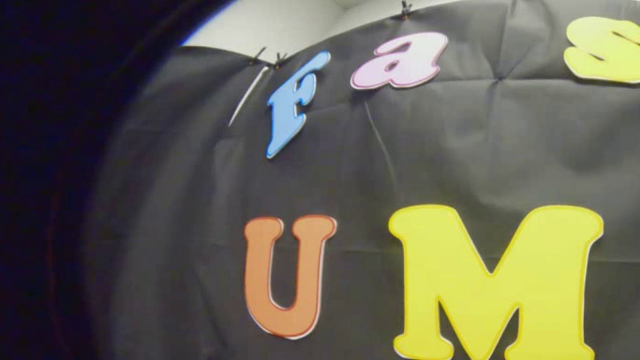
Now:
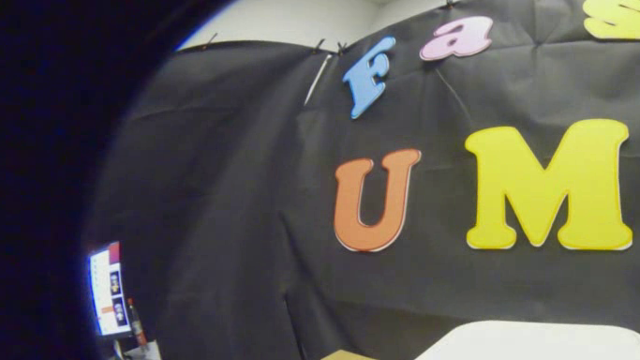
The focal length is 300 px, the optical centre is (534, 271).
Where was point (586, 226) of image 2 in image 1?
[539, 346]
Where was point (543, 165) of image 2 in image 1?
[489, 267]
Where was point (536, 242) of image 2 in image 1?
[478, 359]
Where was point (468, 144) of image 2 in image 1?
[393, 225]
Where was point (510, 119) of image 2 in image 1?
[448, 191]
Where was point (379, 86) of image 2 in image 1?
[299, 118]
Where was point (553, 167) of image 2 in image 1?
[501, 271]
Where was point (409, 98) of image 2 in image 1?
[330, 141]
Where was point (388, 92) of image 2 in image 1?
[308, 128]
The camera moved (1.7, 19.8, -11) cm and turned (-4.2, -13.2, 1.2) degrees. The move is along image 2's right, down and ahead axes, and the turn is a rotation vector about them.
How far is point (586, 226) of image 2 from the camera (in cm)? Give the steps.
In image 1: (539, 346)
Lens distortion: too large to triangulate
Estimated depth: about 57.4 cm
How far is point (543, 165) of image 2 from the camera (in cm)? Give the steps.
In image 1: (489, 267)
Lens distortion: too large to triangulate
Estimated depth: about 57.9 cm
